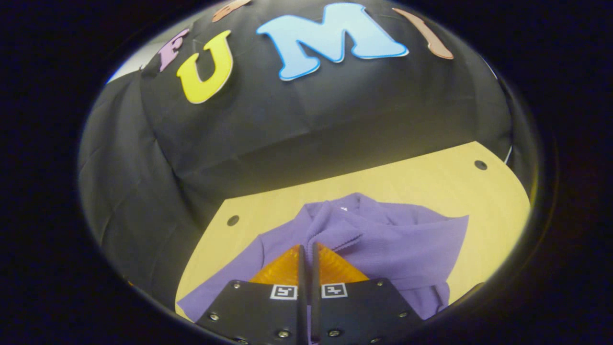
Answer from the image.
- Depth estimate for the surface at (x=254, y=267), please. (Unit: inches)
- 9.6 in
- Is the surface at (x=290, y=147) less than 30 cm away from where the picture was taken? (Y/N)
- N
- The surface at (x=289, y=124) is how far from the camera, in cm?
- 40.6 cm
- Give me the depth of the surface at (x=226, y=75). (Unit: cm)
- 32.7 cm
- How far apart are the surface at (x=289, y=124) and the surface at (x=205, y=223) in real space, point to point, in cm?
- 88.2 cm
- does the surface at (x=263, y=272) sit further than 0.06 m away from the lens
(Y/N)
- Y
